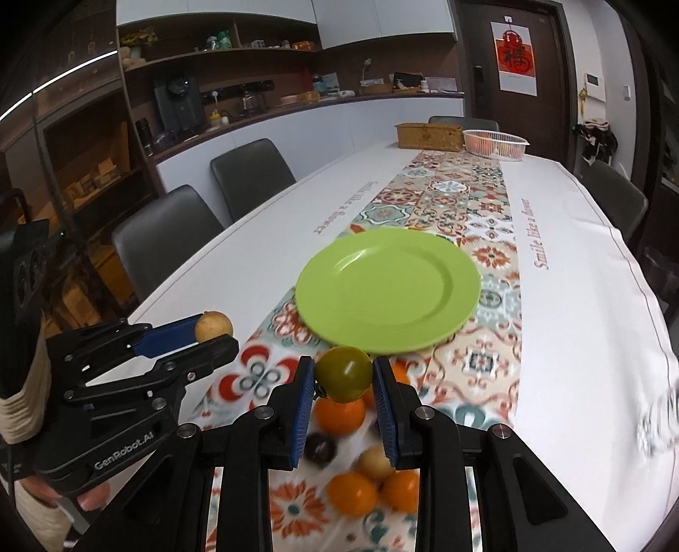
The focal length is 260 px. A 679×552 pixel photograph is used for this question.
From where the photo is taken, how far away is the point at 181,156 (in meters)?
0.781

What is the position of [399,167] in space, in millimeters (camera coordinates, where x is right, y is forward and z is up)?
(165, 697, 365)

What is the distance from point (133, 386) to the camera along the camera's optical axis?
8.0 cm

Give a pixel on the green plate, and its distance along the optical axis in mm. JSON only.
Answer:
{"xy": [388, 293], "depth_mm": 301}

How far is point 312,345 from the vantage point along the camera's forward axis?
26.9 centimetres

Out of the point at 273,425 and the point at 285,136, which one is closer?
the point at 273,425

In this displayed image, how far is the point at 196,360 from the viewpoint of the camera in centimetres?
11.4

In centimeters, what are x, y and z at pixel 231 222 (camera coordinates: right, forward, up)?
(-50.1, 106.7, 31.3)

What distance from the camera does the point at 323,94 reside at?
183.0cm

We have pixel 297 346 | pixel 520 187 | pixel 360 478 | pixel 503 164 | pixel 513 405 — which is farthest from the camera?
pixel 503 164

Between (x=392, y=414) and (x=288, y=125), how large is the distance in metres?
1.541

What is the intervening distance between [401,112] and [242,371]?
77.54 inches

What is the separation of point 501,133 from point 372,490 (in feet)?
3.902

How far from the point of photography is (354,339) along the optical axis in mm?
245

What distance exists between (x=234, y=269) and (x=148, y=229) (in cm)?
55.5

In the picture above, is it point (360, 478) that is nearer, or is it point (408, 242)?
point (360, 478)

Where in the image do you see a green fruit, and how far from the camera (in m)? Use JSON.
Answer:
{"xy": [344, 374], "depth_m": 0.107}

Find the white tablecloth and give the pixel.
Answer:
(573,272)

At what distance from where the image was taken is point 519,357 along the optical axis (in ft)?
0.684

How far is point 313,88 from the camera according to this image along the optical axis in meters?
1.825
